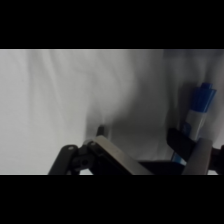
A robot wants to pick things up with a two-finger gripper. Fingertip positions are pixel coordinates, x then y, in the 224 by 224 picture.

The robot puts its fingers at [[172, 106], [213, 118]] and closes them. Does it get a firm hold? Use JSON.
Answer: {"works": true}

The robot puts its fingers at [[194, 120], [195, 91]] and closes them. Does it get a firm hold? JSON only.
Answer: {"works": false, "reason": "too_narrow"}

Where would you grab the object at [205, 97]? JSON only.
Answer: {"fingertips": [[177, 104], [212, 111]]}

